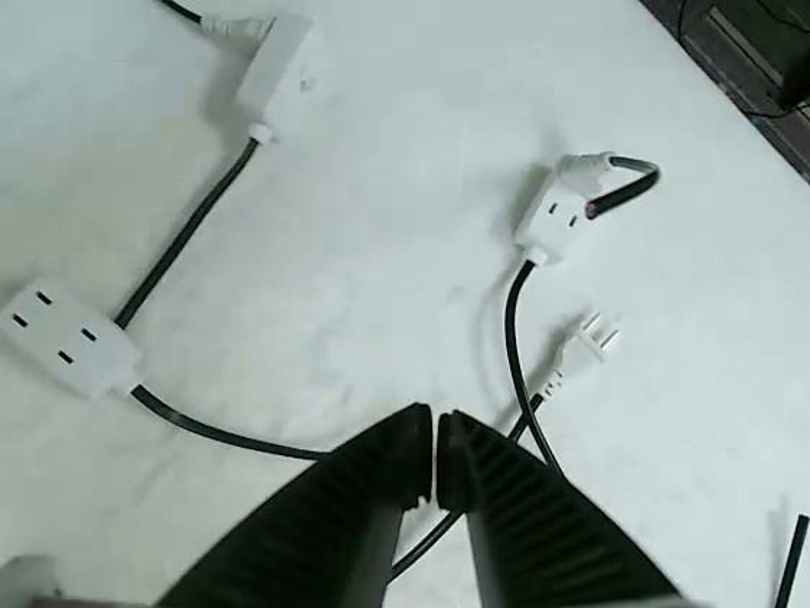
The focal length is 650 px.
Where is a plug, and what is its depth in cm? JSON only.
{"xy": [81, 349], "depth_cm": 26.2}
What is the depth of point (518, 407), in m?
0.315
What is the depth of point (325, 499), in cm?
10.3
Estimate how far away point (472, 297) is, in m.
0.322
